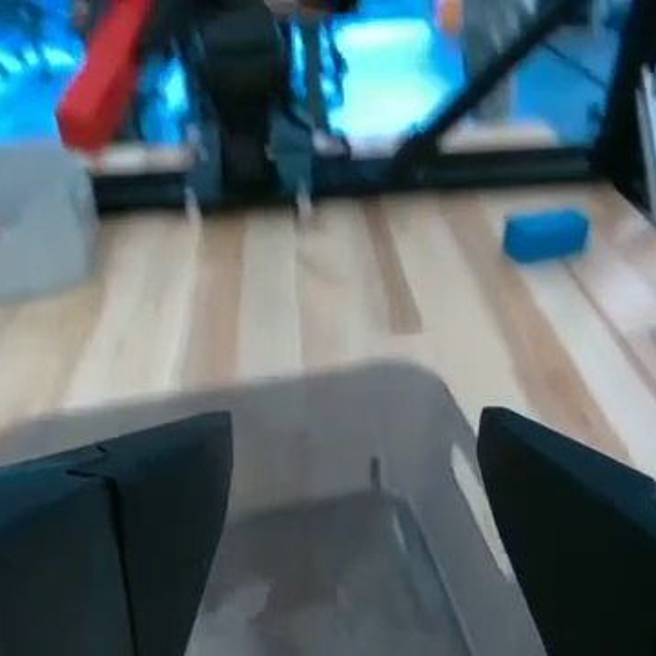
Are my finger tips less than 7 in off from the blue block? Return a boolean.
false

